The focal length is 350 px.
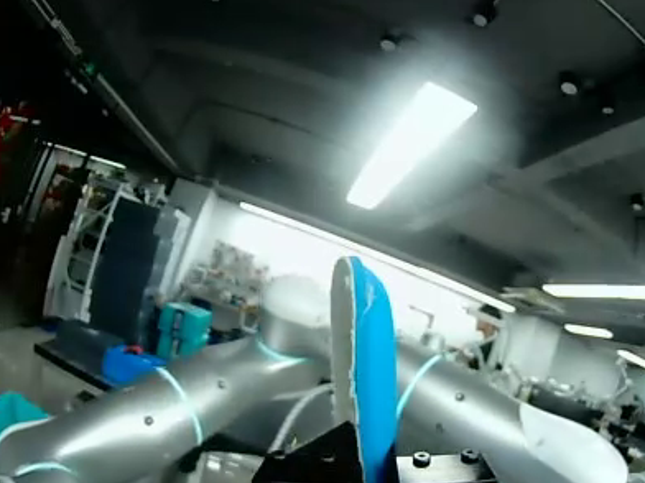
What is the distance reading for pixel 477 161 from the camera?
327.1cm

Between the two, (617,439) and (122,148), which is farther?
(122,148)

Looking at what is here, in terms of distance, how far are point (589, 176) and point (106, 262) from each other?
13.152 feet

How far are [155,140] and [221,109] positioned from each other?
117.4 centimetres

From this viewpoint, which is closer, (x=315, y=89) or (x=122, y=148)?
(x=315, y=89)

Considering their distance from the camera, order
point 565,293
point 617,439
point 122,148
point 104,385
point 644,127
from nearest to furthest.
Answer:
1. point 104,385
2. point 644,127
3. point 617,439
4. point 565,293
5. point 122,148

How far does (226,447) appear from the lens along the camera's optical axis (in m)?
1.106

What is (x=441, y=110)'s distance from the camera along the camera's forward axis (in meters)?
1.669

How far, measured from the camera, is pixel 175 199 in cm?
666.2

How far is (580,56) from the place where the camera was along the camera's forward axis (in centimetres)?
156.7

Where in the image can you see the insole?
[364, 439]

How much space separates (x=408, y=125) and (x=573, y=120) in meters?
1.353

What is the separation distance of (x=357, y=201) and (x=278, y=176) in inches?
118.24

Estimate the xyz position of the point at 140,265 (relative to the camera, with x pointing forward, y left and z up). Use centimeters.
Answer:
(163.0, 94.9, -8.4)

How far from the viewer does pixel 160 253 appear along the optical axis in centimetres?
171.1

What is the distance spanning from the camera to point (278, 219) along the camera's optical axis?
6.671 metres

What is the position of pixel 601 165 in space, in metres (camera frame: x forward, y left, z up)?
(2.441, -2.530, 0.864)

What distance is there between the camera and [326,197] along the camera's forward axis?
6362 mm
